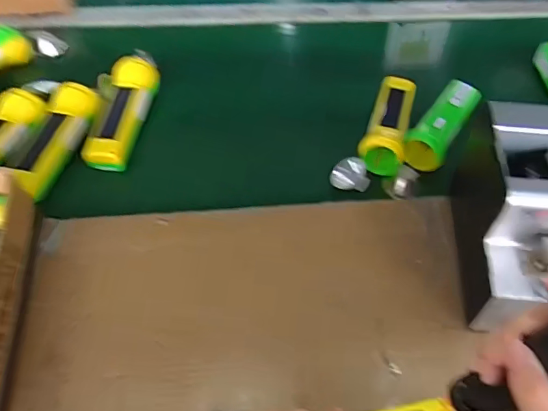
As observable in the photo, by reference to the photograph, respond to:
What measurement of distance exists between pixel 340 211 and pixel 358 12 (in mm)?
425

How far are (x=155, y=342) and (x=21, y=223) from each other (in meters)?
0.180

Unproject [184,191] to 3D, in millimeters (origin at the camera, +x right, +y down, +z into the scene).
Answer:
(-112, -18, 597)

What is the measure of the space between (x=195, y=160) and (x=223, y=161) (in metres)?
0.036

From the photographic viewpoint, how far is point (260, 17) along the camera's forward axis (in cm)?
77.0

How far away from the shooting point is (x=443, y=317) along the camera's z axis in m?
0.446

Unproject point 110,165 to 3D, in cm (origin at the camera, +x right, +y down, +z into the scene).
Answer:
(-19.7, -4.9, 58.1)

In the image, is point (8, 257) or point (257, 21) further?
point (257, 21)

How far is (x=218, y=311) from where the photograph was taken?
53.7cm

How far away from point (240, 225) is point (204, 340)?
0.453 ft

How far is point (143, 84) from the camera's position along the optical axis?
64.1 centimetres

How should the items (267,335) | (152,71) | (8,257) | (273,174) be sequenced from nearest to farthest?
(8,257), (267,335), (273,174), (152,71)

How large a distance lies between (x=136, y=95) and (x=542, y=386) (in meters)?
0.565

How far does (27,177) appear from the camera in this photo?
54.5 centimetres

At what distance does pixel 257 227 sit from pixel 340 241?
104 millimetres

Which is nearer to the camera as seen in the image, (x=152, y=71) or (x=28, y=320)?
(x=28, y=320)

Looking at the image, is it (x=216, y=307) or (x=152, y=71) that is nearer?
(x=216, y=307)

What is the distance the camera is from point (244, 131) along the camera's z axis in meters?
0.582

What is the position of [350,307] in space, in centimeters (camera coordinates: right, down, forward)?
(8.8, 11.6, 51.0)

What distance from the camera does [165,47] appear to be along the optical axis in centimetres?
76.1

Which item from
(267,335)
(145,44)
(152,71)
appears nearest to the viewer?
(267,335)

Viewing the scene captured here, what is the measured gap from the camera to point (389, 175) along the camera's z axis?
21.60 inches

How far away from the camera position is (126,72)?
64.4 cm
